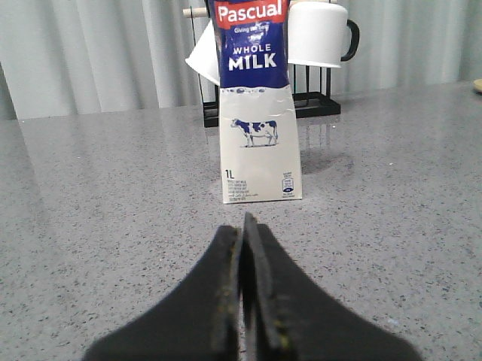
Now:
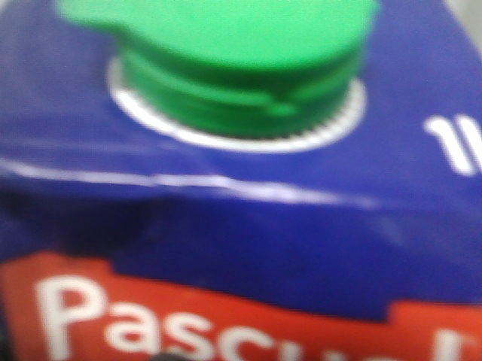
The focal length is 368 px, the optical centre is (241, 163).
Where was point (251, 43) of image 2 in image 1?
out of view
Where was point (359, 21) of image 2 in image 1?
out of view
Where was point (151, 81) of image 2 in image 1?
out of view
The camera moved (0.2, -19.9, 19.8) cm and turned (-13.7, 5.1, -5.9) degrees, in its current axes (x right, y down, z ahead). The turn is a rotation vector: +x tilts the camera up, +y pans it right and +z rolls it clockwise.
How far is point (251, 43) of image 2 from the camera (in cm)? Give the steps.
In image 1: out of view, so can't triangulate
Depth ≈ 7.3 cm
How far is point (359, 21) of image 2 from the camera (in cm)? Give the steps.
In image 1: out of view, so can't triangulate
Depth ≈ 8.3 cm
